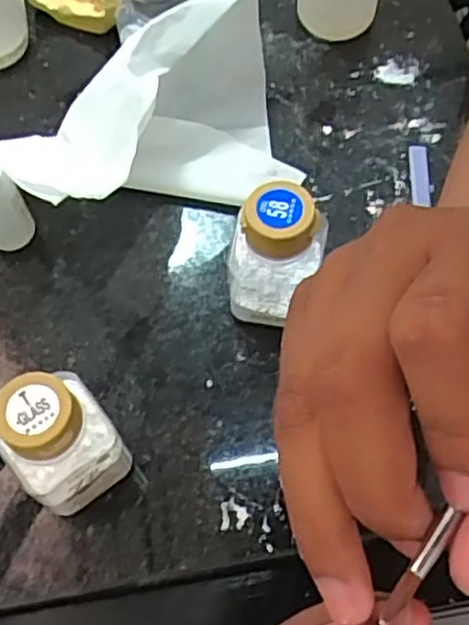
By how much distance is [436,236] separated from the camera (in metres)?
0.164

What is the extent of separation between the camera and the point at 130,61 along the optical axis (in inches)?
13.23

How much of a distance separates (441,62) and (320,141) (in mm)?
92

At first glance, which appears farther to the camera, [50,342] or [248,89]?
[248,89]

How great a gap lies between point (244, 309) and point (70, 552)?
132 millimetres

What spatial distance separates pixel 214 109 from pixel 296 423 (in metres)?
0.257

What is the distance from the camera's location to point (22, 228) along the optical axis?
0.351 metres

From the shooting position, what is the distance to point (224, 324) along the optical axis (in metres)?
0.340

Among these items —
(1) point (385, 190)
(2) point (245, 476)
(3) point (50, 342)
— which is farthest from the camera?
(1) point (385, 190)

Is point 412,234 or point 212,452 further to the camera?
point 212,452

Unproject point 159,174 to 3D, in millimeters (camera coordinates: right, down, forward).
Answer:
(-40, -72, 371)

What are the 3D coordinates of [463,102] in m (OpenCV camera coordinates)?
(0.128, -0.118, 0.395)

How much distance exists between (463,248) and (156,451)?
196 millimetres

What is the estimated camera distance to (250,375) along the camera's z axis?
0.328 metres

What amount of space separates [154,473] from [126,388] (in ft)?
0.141

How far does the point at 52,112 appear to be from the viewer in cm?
40.5

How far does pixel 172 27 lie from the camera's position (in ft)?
1.139

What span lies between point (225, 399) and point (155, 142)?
0.145 meters

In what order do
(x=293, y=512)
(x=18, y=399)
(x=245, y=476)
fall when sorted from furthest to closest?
(x=245, y=476)
(x=18, y=399)
(x=293, y=512)

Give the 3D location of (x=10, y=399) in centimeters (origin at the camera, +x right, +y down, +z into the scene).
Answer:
(-8.1, 3.2, 25.1)

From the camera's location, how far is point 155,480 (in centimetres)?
30.5

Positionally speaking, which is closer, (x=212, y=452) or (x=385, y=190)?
(x=212, y=452)

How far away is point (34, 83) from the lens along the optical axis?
16.27 inches
